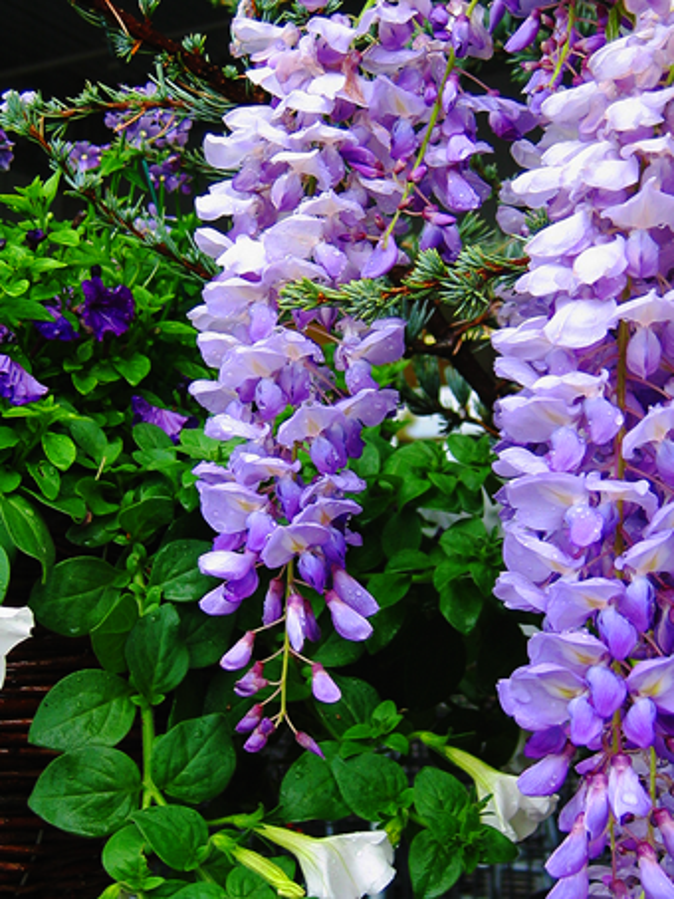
### The small purple flower at [106, 308] and the white flower at [339, 862]: which is further from the camera? Answer in JSON.
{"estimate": "small purple flower"}

### How far would I have to move to get from the white flower at [339, 862] to the green stem at [423, 145] in a straight line, in millimeters? Answer in JSON.
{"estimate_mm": 329}

### How long does the white flower at [339, 862] measure from end to end, in millimeters? Answer in JSON.
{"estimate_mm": 66}

### Work out how far the pine sprig at [415, 288] is from the camera's viewpoint. Answer in millimeters. Answer in JSON.
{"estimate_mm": 616}

### How far should the jaws open to grab the green leaf at [88, 790], in millimeters? Answer in JSON.
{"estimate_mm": 41}

### Please work out how wide the pine sprig at [415, 288] is. Answer in millimeters. Answer in JSON.
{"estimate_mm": 27}

### What distance is the white trumpet flower at [504, 796] from the camera at, in millimeters? Answer in JSON.
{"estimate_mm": 706}

